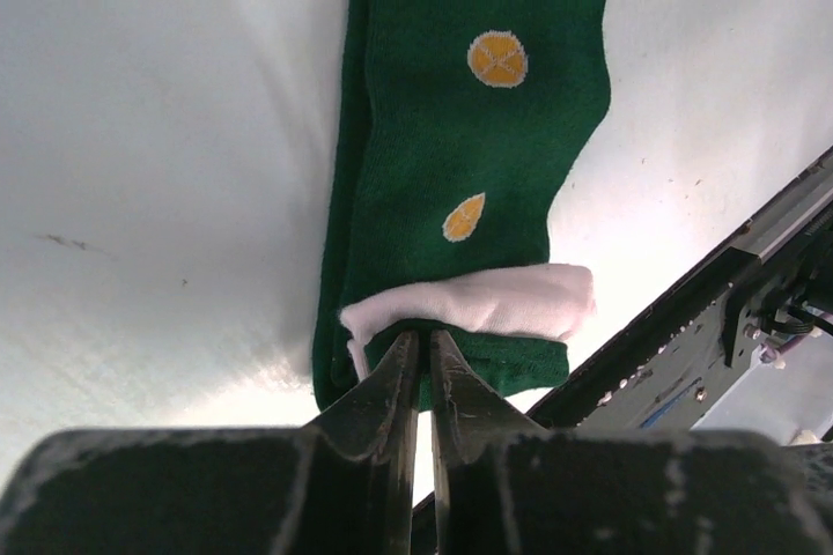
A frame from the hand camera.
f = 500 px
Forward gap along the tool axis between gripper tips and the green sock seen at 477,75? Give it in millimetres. 41 mm.
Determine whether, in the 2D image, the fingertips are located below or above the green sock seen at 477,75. Below.
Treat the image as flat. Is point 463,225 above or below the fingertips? Above.
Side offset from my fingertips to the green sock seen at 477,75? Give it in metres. Right 0.015 m.
